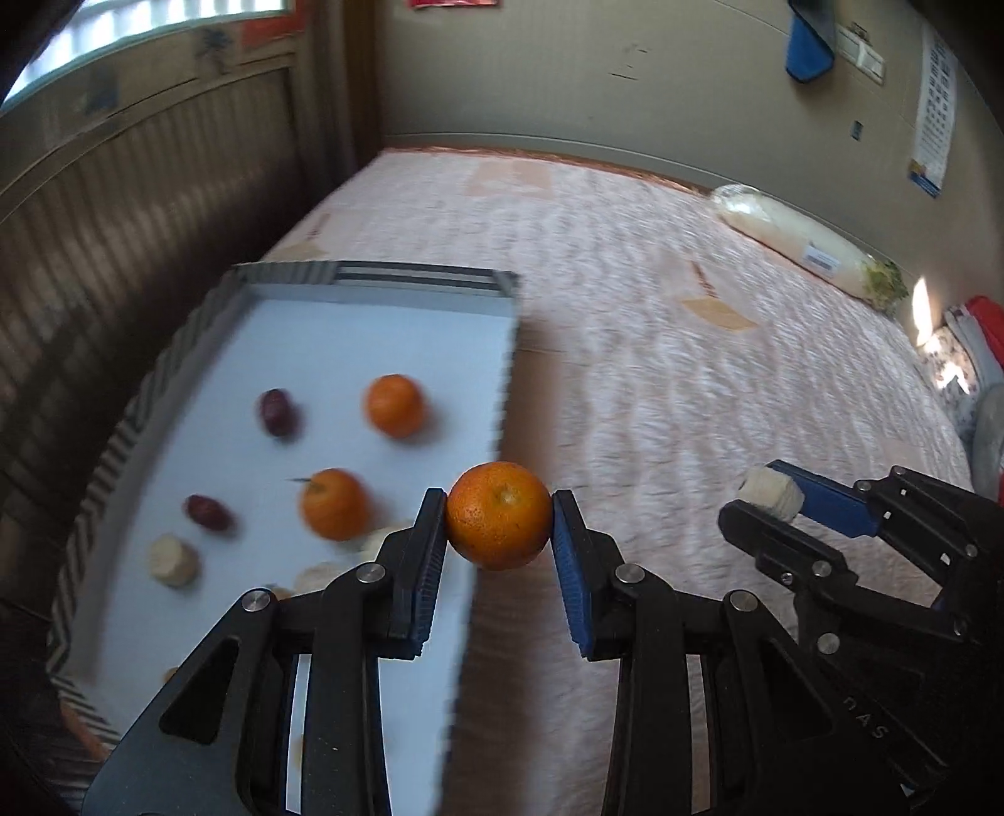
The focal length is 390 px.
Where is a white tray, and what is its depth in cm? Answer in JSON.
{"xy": [319, 335], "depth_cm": 23.8}
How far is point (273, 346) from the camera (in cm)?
23.0
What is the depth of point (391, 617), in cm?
6.9
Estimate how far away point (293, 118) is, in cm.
40.2
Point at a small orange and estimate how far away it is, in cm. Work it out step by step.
Position in the image: (496, 505)
Opposite edges: (499, 461), (499, 569)
Size in the image = 569 − 461 = 108 px
Physical size ≈ 3.2 cm
Distance from the camera = focal length × physical size / size in the image = 390 × 3.2 / 108 = 11.6 cm
